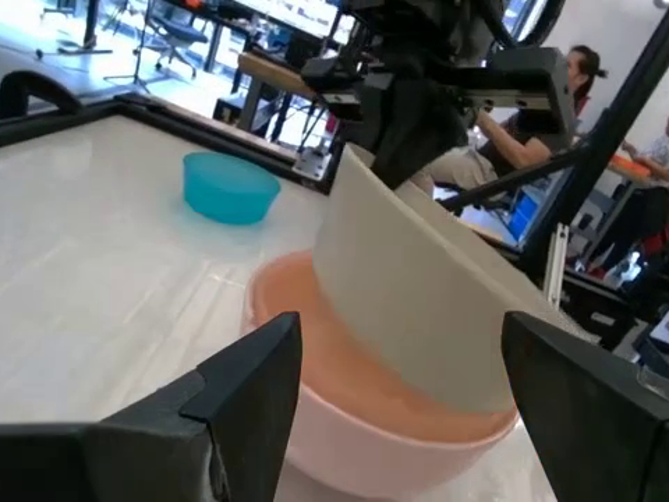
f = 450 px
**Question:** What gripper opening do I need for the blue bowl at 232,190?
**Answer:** Just about 0.10m.

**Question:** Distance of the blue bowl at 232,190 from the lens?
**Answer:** Roughly 0.52m from the viewpoint.

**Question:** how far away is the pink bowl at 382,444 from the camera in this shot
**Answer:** Roughly 0.21m from the viewpoint.

